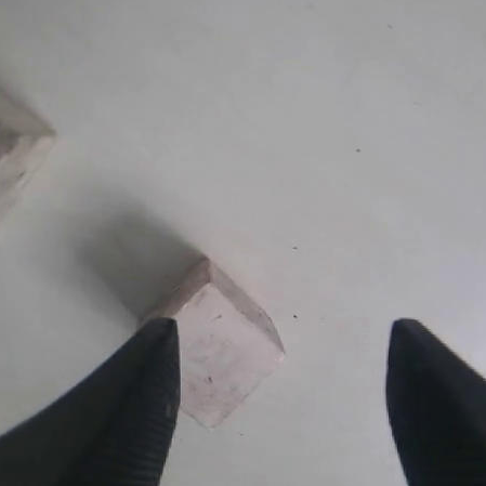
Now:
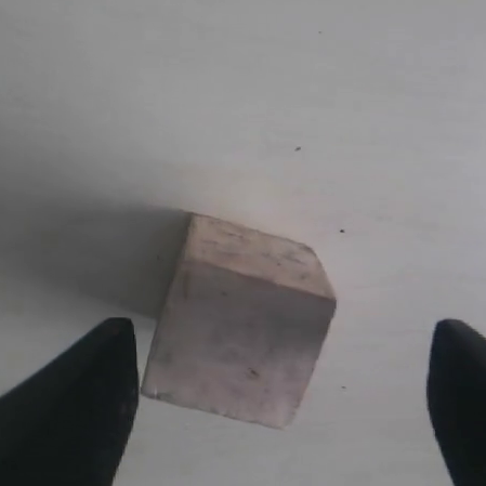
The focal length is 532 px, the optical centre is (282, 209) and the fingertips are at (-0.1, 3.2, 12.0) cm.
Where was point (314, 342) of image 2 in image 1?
[257, 375]
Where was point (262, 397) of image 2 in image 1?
[206, 400]
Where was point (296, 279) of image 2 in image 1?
[263, 329]
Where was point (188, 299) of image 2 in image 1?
[197, 309]
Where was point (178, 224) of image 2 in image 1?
[191, 260]
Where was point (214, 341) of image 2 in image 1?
[197, 346]
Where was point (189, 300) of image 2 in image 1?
[197, 310]
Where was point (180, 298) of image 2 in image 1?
[192, 305]
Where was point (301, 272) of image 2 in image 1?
[266, 326]
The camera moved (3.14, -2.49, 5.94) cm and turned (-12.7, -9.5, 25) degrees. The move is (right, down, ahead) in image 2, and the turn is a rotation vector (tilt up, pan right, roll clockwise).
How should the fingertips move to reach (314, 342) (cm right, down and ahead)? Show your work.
Match in image 1: (257, 375)
Lens distortion: small
With the camera's turn undone = (257, 375) rotated by (12.7, 9.5, -25) degrees = (388, 233)
Parallax in y = 233 - 342 = -109 px
Pixels from centre = 233 - 209 = 24 px
Depth = (focal length * move down - pixels from centre * move ahead) / parallax = (532 * (-2.49) - 24 * 5.94) / (-109) = (-1324.68 - 142.56) / (-109) = -1467.24 / (-109) = 13.5 cm
Right of the camera = (x - centre x) * depth / focal length = (314 - 282) * 13.5 / 532 = 0.8 cm
Down from the camera = (y - centre y) * depth / focal length = (342 - 209) * 13.5 / 532 = 3.4 cm
Offset = (right, down, depth) - fingertips = (0.8, 3.4, 13.5) - (-0.1, 3.2, 12.0) = (0.9, 0.2, 1.5) cm
Between the fingers? maybe
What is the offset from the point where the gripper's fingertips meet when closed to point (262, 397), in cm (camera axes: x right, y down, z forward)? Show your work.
Match in image 1: (206, 400)
Lens distortion: small
With the camera's turn undone = (206, 400) rotated by (12.7, 9.5, -25) degrees = (352, 273)
Parallax in y = 273 - 397 = -124 px
Pixels from centre = 273 - 209 = 64 px
Depth = (focal length * move down - pixels from centre * move ahead) / parallax = (532 * (-2.49) - 64 * 5.94) / (-124) = (-1324.68 - 380.16) / (-124) = -1704.84 / (-124) = 13.7 cm
Right of the camera = (x - centre x) * depth / focal length = (262 - 282) * 13.7 / 532 = -0.5 cm
Down from the camera = (y - centre y) * depth / focal length = (397 - 209) * 13.7 / 532 = 4.8 cm
Offset = (right, down, depth) - fingertips = (-0.5, 4.8, 13.7) - (-0.1, 3.2, 12.0) = (-0.4, 1.6, 1.7) cm
Between the fingers? no
